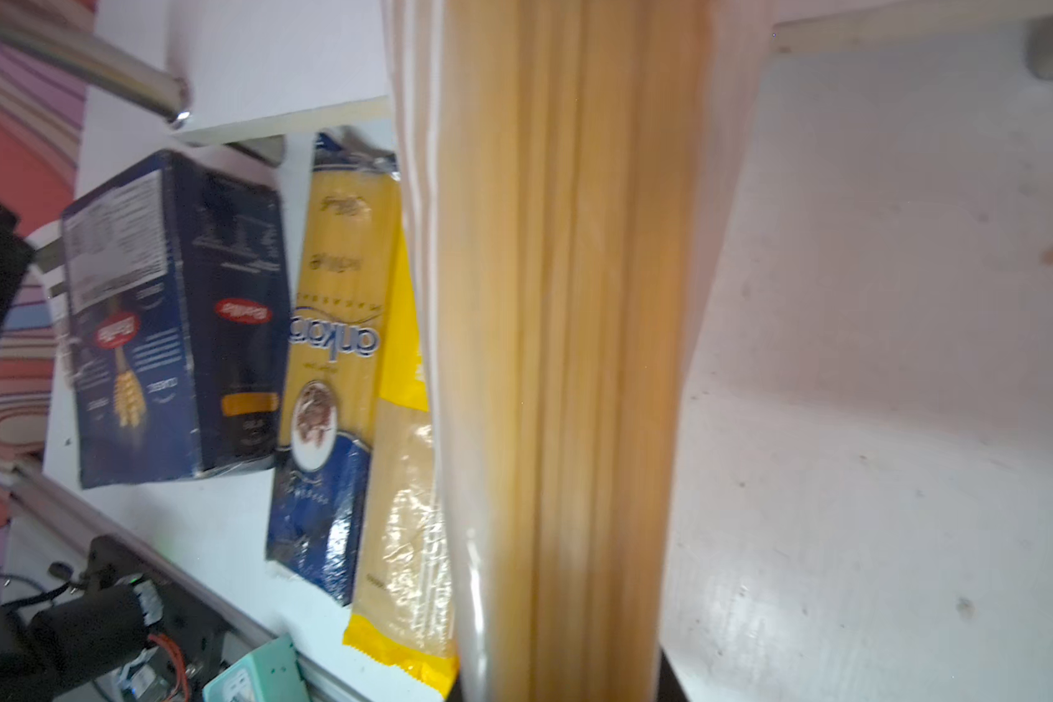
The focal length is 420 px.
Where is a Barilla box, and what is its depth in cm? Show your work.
Position in the image: (171, 239)
Endpoints: (166, 150), (192, 477)
Apparent span = √((192 - 166)² + (477 - 150)²) = 328 px
Physical span ≈ 19.7 cm
Depth = focal length · physical span / apparent span = 420 · 19.7 / 328 = 25.2 cm
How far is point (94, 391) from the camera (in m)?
0.297
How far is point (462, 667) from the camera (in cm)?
6.1
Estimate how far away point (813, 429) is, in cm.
19.5
